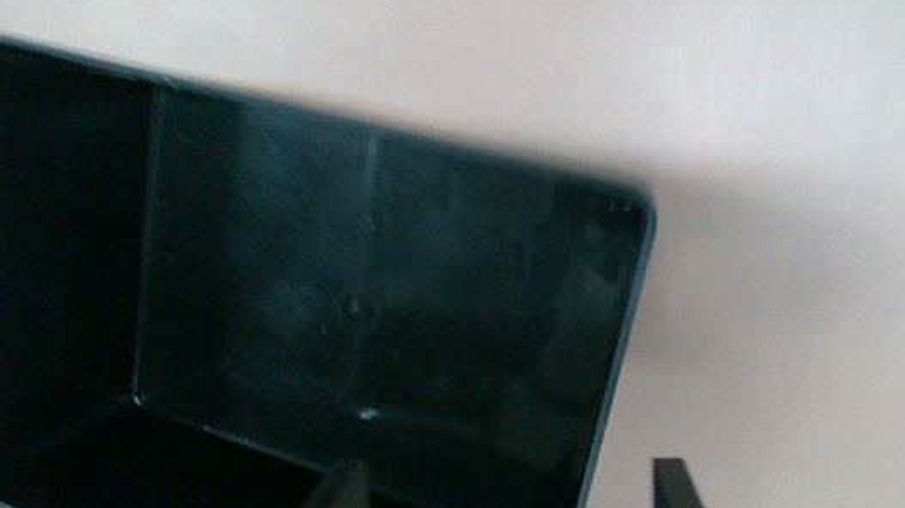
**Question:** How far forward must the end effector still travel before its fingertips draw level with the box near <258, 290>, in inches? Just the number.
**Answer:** 9.7

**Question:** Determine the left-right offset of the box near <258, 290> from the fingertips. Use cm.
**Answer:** left: 16.8

